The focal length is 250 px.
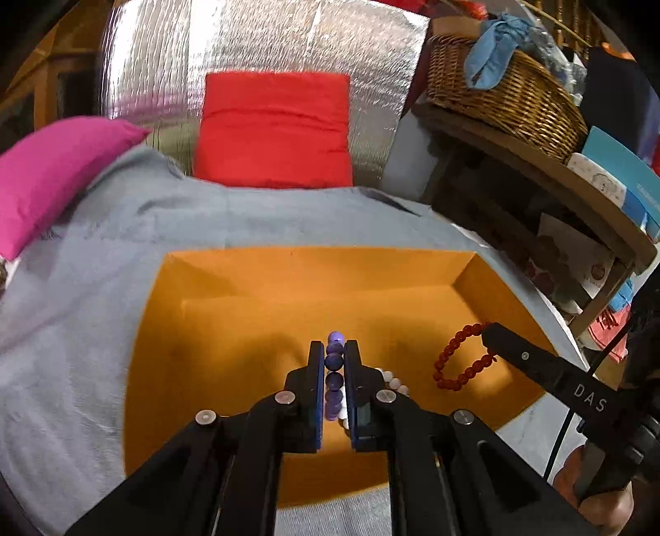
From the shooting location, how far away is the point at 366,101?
633 millimetres

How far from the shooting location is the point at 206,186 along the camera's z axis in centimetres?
41.3

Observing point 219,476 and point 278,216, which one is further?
point 278,216

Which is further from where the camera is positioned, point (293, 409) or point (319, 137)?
point (319, 137)

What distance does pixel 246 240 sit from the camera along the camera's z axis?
322 mm

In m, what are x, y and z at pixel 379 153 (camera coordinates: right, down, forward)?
(0.170, -0.441, 0.773)

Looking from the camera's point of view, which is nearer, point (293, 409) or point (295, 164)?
point (293, 409)

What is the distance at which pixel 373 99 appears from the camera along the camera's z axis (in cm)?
63.0

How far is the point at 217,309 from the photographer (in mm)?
231

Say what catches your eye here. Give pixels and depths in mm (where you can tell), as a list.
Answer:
- orange box [231,289]: 237 mm
- purple bracelet [334,371]

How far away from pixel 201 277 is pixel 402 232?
1.101ft

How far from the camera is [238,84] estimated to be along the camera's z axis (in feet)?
1.588

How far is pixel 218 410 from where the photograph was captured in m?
0.160

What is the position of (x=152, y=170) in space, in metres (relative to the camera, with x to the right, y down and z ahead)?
(-0.316, -0.201, 0.336)

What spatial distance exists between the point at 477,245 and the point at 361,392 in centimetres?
47.9

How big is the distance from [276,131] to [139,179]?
1.117ft

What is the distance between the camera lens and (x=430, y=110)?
59.7 centimetres

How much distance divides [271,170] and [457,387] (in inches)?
21.09
